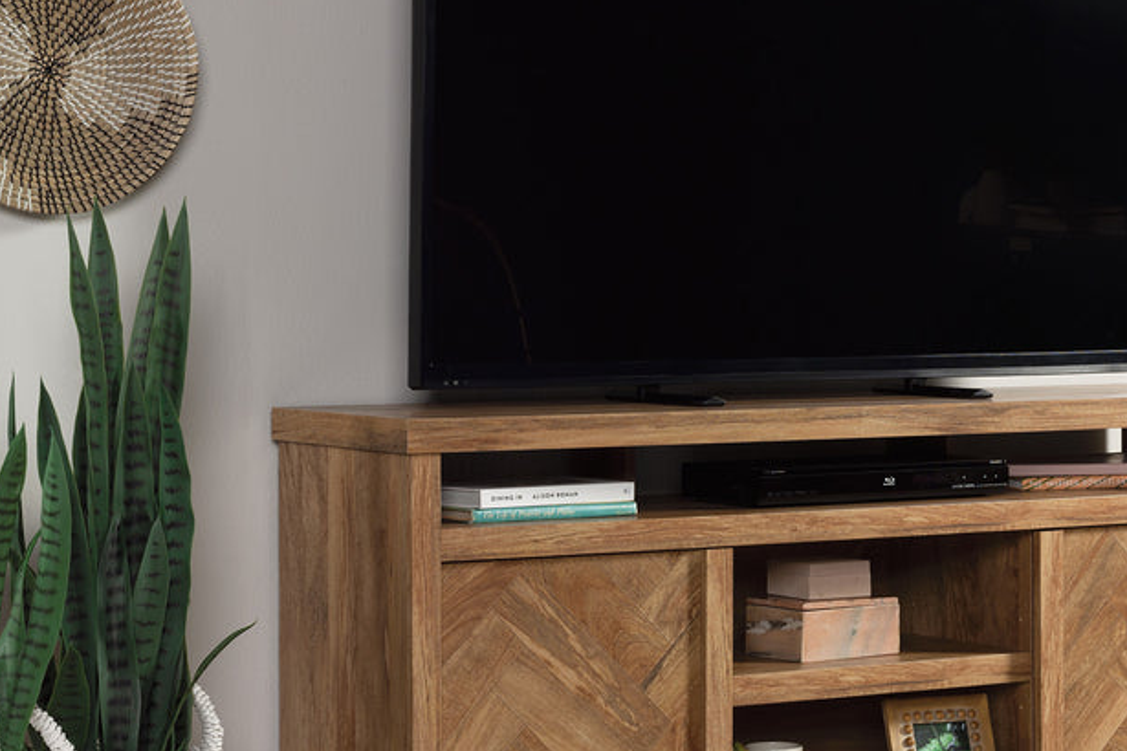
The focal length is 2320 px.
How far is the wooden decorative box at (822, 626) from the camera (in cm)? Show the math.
Edges: (745, 629), (899, 629)
True span ≈ 23.0 cm
Span in the image = 899 - 745 = 154 px
Depth = focal length · true span / span in the image = 2320 · 23.0 / 154 = 346.5 cm
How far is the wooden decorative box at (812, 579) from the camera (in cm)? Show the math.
Edges: (767, 581), (870, 579)
True span ≈ 15.6 cm
Span in the image = √((870 - 767)² + (581 - 579)²) = 103 px
Depth = focal length · true span / span in the image = 2320 · 15.6 / 103 = 351.4 cm
